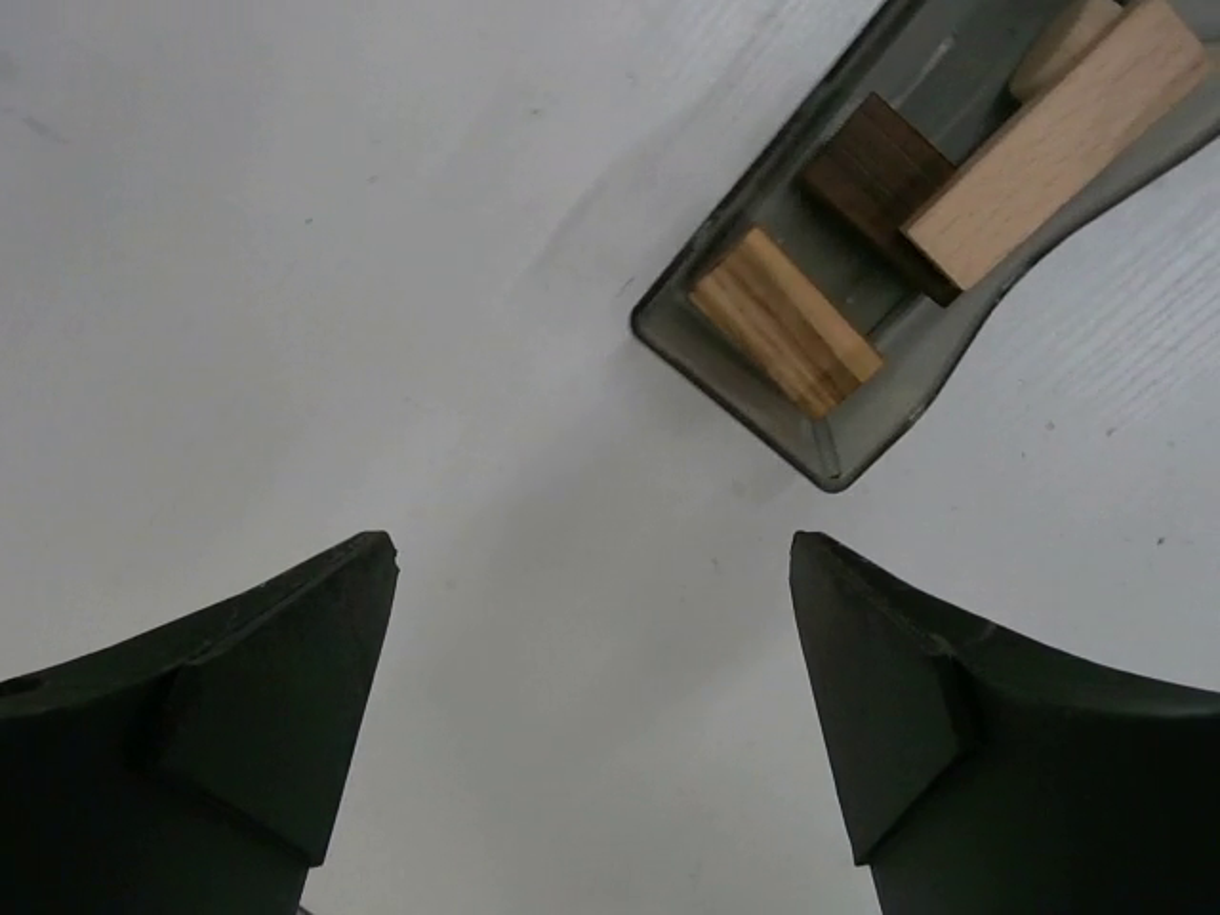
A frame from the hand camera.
Input: To get the pale long block at (1058, 140) sliding toward the striped tan block at (782, 321), which side of it do I hit, right or left, camera view?
Output: right
Input: Once the picture is given a quarter turn to the left, is the pale long block at (1058, 140) positioned lower or higher than the striped tan block at (782, 321)?
Output: higher
Input: If this image were split down the middle into two tiles, which tile would hold the part of the bin at (849, 429), right or left?
Output: right
